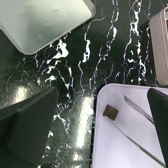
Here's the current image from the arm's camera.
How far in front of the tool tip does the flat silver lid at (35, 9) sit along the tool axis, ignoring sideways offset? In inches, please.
8.9 inches
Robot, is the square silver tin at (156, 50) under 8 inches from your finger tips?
Nope
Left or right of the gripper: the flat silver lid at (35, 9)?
Left
